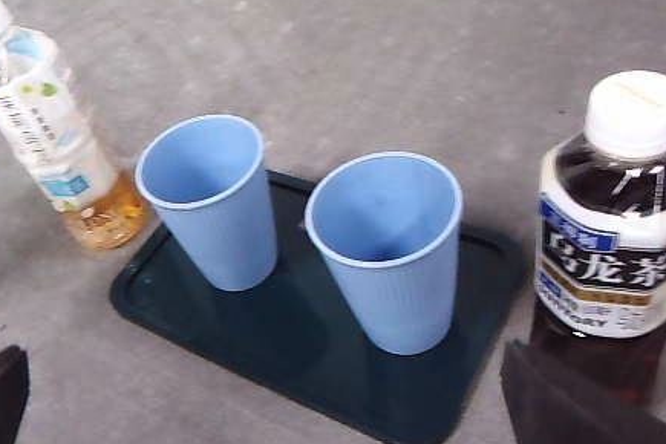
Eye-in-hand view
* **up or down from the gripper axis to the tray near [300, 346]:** down
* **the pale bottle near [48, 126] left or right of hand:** left
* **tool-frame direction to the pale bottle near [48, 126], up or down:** down
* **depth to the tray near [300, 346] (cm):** 44.4
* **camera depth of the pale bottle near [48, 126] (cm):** 44.9
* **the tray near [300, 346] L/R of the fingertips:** right
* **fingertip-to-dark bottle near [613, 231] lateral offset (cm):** 12.9 right
